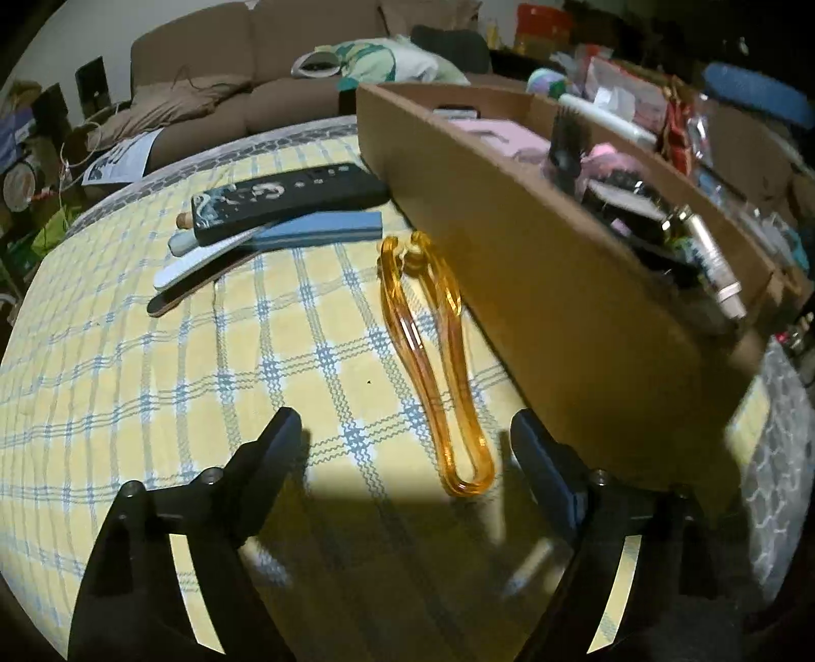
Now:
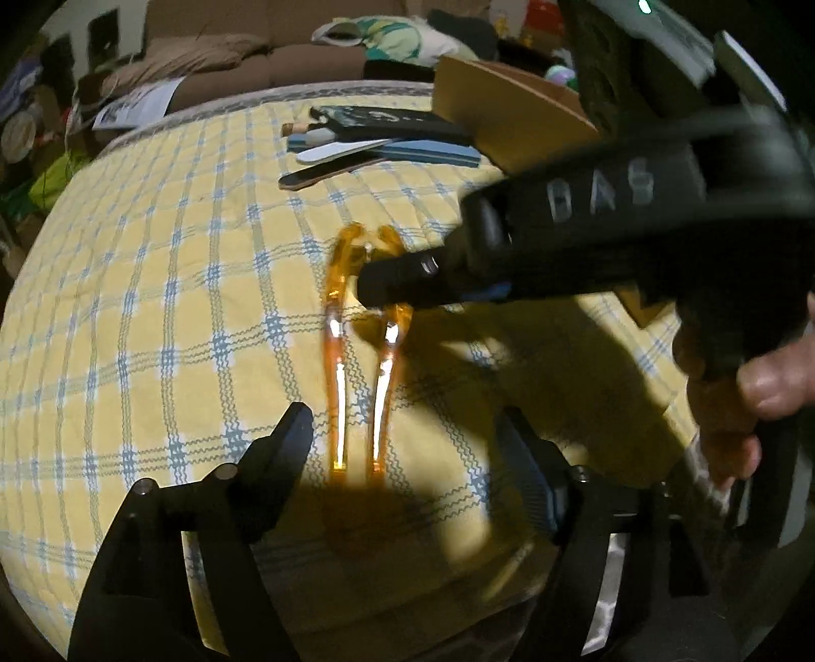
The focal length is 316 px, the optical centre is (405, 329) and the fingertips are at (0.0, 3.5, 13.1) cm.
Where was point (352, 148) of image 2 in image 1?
[217, 250]
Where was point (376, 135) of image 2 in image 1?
[242, 227]
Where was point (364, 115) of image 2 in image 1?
[242, 196]
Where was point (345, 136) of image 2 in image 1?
[204, 239]
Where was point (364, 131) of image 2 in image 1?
[224, 228]
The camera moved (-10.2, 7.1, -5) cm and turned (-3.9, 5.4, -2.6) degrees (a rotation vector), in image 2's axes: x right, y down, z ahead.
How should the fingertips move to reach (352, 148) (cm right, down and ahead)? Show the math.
Match in image 1: (217, 250)
Lens distortion: too large to triangulate
Depth by eye ≈ 20.9 cm
Right of the camera ≈ -4.0 cm
Down from the camera ≈ -13.8 cm
Offset = (right, down, depth) - fingertips = (-4.0, -13.8, 20.9) - (0.0, 3.5, 13.1) = (-4.0, -17.3, 7.8) cm
Between the fingers? no
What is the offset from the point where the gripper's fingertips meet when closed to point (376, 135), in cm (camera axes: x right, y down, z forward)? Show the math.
Match in image 1: (242, 227)
Lens distortion: too large to triangulate
Depth by eye ≈ 22.0 cm
Right of the camera ≈ -2.3 cm
Down from the camera ≈ -15.8 cm
Offset = (right, down, depth) - fingertips = (-2.3, -15.8, 22.0) - (0.0, 3.5, 13.1) = (-2.3, -19.3, 8.9) cm
Between the fingers? no
